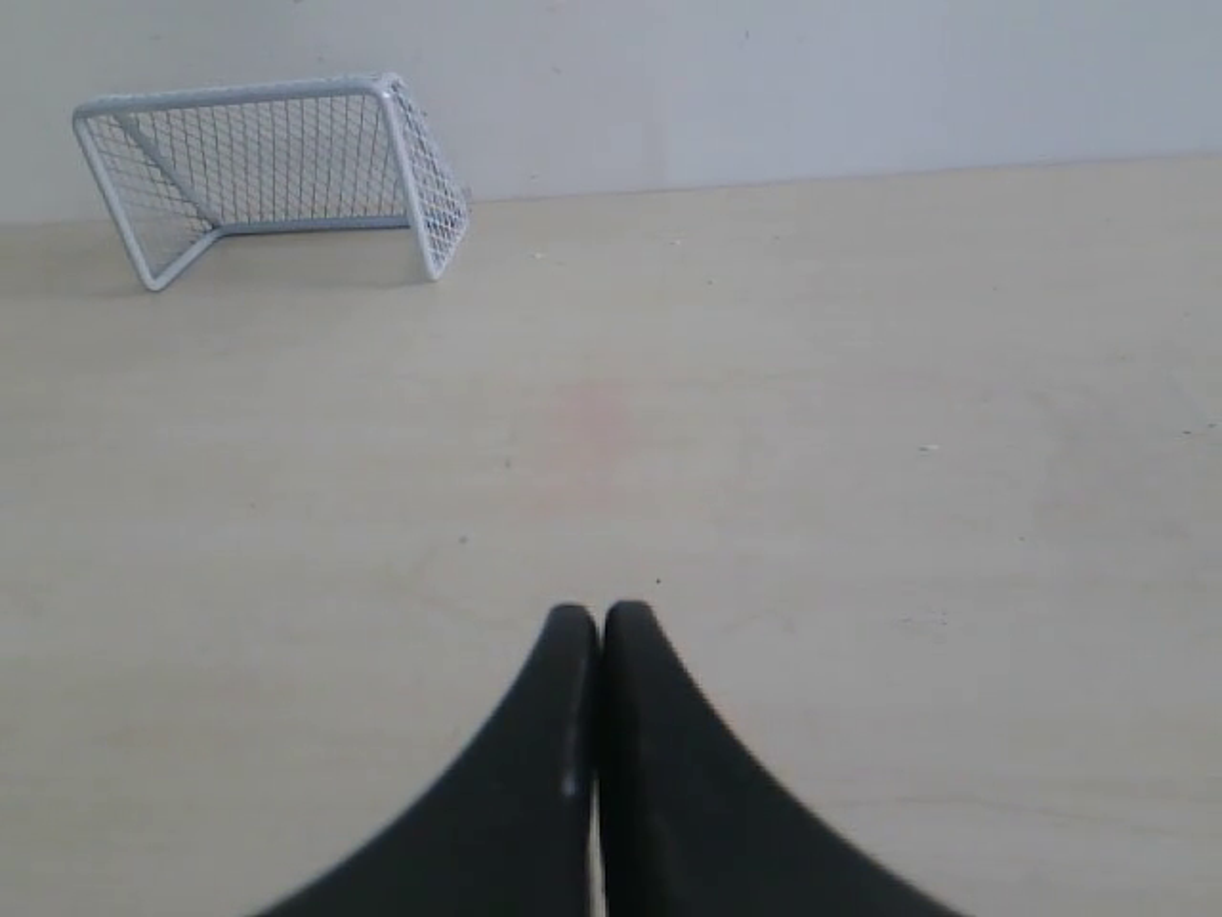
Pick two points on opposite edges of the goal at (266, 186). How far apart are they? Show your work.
True size ≈ 21.4 cm
Edges: (104, 199), (452, 173)
Size in pixels = √((452 - 104)² + (199 - 173)²) = 349 px
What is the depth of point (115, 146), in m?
0.595
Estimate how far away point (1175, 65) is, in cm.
56.2
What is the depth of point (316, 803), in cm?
30.4
